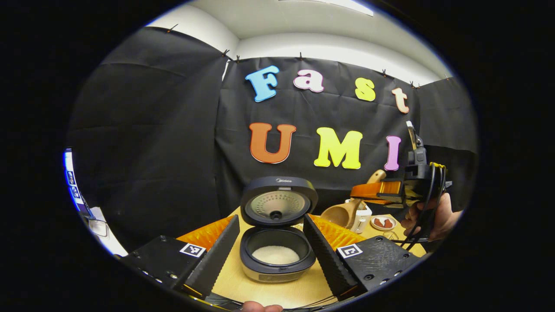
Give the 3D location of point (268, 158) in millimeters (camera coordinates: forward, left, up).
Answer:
(891, 53, -9)

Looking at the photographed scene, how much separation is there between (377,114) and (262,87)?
0.87 m

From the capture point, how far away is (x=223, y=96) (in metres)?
0.86

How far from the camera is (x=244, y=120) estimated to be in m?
0.89

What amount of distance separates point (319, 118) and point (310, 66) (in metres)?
0.49

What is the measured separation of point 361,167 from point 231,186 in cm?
93.2

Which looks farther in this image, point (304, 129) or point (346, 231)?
point (304, 129)

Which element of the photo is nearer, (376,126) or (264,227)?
(264,227)

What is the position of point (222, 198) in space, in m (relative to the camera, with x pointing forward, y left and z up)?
(0.938, 0.402, -0.352)

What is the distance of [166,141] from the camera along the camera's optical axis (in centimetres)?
56.7

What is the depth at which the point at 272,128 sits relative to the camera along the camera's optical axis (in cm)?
88.3

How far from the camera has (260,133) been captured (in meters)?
0.89

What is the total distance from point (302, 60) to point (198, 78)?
767 mm

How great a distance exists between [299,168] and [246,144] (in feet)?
1.27

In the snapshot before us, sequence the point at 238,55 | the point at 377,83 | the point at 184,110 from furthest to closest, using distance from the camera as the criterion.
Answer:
the point at 238,55 > the point at 377,83 > the point at 184,110

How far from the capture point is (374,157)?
81.4 cm

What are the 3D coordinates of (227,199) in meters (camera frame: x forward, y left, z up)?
(0.940, 0.363, -0.353)

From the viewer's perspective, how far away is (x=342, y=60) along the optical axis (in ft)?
2.56

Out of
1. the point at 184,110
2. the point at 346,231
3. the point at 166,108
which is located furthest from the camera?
the point at 184,110

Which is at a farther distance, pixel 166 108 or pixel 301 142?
pixel 301 142

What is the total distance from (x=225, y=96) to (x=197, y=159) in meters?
0.54

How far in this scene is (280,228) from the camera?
426mm

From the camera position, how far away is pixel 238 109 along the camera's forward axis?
879mm
